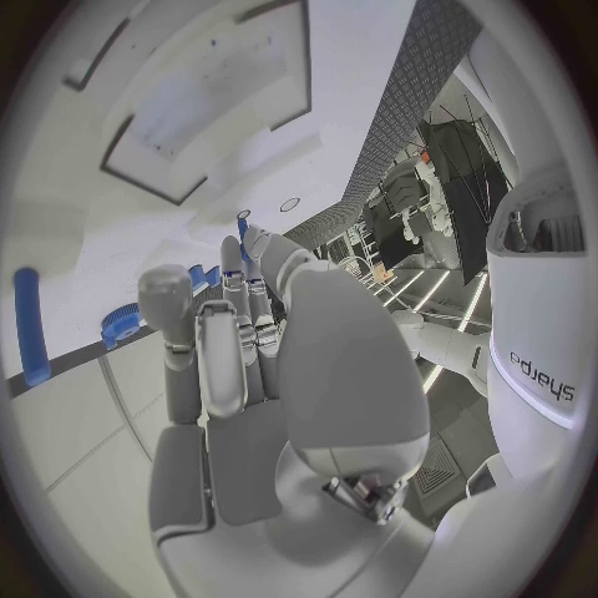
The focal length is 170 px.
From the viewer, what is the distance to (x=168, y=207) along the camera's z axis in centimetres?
7.4

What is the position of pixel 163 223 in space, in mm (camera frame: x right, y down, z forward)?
(-83, -38, 84)

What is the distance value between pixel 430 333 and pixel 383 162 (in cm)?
39.3

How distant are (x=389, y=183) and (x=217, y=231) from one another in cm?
178.4

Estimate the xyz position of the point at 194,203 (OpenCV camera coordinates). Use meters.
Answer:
(-0.060, -0.046, 0.086)

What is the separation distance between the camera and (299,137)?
87mm

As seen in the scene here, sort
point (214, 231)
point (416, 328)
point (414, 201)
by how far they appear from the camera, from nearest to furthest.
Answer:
point (214, 231)
point (416, 328)
point (414, 201)

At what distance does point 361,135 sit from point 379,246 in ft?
8.924

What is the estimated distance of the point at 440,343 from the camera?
0.338 metres

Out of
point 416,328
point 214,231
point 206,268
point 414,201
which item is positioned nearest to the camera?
point 214,231

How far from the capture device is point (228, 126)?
50mm

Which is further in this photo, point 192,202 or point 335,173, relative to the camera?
point 335,173

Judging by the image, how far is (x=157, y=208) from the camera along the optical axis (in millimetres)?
70

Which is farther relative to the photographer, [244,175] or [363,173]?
[363,173]

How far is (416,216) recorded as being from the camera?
6.113ft

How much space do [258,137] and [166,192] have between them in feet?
0.157

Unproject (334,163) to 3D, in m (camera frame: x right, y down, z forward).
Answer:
(0.040, -0.106, 0.143)

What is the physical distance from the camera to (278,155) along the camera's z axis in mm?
91

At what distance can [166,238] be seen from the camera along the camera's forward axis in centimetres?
9.9

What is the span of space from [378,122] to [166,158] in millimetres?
156

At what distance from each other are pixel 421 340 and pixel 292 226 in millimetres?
436

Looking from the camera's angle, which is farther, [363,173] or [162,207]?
[363,173]

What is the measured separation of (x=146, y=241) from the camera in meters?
0.086
